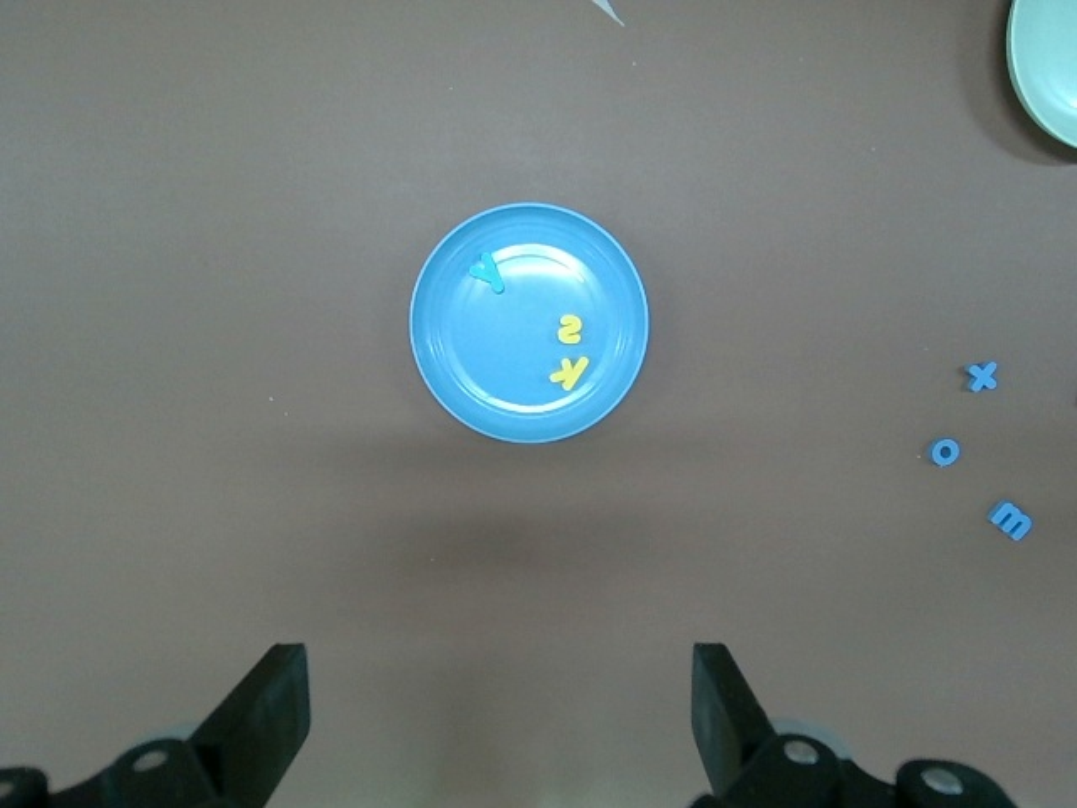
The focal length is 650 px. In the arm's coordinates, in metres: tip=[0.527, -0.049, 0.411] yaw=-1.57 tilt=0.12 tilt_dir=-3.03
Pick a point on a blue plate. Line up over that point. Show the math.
Blue plate: at (529, 302)
Where the gripper would land: (525, 384)
Offset right in the picture ≈ 0.005 m
Offset up in the picture ≈ 0.069 m
Picture right, in the arm's axes = (cos(yaw), sin(yaw)) = (cos(-1.57), sin(-1.57)) = (0.001, -1.000)
Picture up, in the arm's axes = (-sin(yaw), cos(yaw)) = (1.000, 0.001)
Move = offset right × picture right + offset up × picture up = 0.005 × (0.001, -1.000) + 0.069 × (1.000, 0.001) = (0.069, -0.005) m
Target = tip + move = (0.527, -0.049) + (0.069, -0.005) = (0.596, -0.054) m
Length of the move = √(0.069² + (-0.005)²) = 0.069 m
Lined up before moving (within 0.02 m)? 0.069 ≥ 0.02, so no
